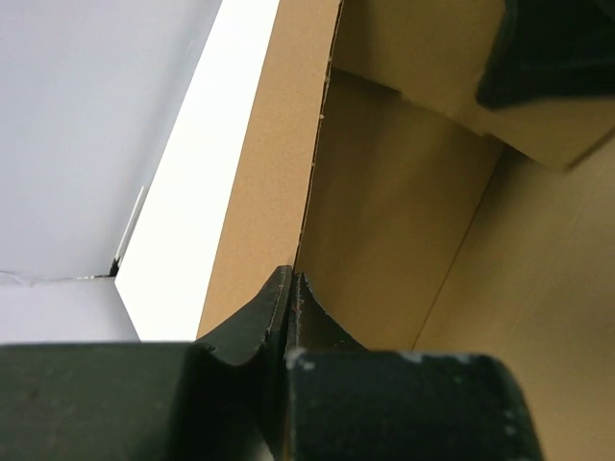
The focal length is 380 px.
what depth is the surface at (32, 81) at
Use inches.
Roughly 17.5 in.
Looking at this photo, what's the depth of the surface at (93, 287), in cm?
It's roughly 71.7 cm from the lens.
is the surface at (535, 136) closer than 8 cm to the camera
no
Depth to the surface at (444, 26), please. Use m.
The camera is 0.163 m from the surface at (444, 26).
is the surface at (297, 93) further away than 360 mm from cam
no
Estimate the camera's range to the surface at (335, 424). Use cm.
Estimated at 2.9 cm.
